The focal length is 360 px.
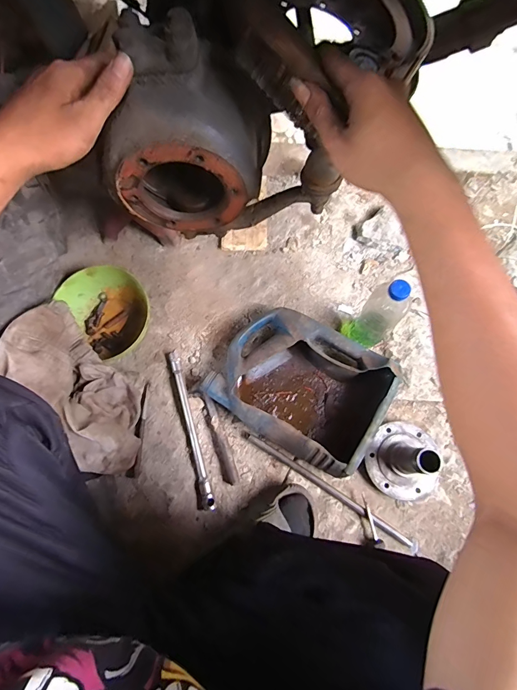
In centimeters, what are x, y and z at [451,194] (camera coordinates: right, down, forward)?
(13.5, -10.6, 25.3)

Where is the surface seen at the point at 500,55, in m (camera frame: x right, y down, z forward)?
(0.639, -0.762, 0.951)

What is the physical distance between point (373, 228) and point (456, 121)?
1.327ft

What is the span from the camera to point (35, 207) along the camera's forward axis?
65.9 cm

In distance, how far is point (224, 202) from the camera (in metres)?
0.435

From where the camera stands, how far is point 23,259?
0.626 meters

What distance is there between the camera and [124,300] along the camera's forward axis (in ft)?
2.538

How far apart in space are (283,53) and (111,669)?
0.487m

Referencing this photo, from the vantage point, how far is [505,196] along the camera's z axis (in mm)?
851

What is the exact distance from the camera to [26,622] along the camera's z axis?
31.4cm

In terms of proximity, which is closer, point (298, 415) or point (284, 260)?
point (298, 415)

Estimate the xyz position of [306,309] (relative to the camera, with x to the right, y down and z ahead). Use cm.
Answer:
(10.6, -7.7, 79.1)

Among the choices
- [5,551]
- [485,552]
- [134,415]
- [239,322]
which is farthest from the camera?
[239,322]

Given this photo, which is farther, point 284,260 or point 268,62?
point 284,260

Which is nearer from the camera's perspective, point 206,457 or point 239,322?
point 206,457

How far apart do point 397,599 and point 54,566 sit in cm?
29.2

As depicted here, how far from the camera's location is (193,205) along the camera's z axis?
472mm

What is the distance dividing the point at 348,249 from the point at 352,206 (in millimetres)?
106

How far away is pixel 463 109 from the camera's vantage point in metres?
0.902

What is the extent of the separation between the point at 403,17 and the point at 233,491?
74.7 cm

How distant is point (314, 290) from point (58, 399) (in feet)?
1.783

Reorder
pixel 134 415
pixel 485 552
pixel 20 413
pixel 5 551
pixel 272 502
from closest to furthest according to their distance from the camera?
pixel 485 552 → pixel 5 551 → pixel 20 413 → pixel 272 502 → pixel 134 415

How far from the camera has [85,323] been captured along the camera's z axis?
0.760m
